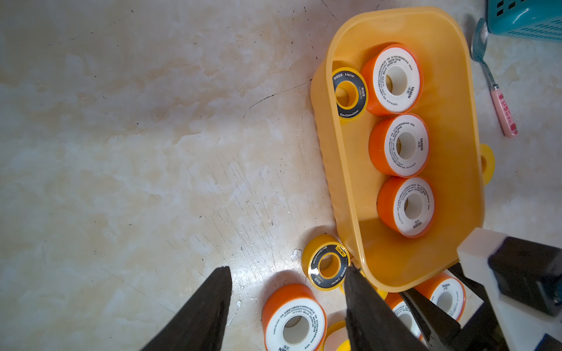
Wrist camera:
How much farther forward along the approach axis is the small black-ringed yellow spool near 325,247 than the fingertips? It's 10 centimeters.
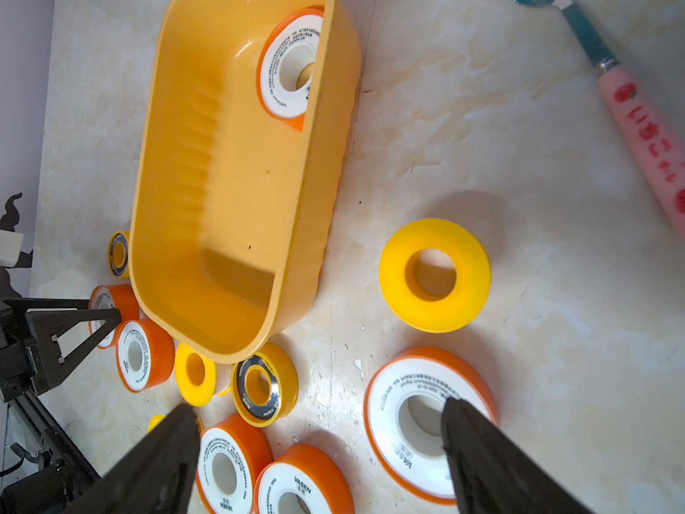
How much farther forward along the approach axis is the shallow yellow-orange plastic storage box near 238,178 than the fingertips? It's 22 centimeters.
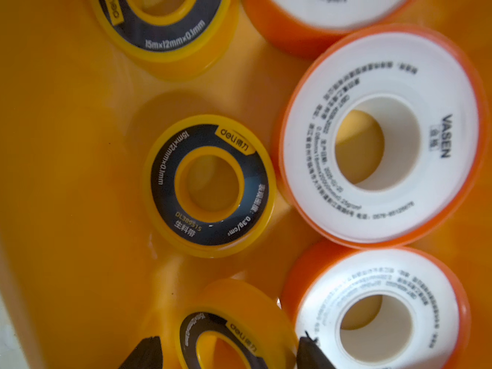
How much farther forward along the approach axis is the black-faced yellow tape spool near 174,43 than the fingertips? It's 5 centimeters.
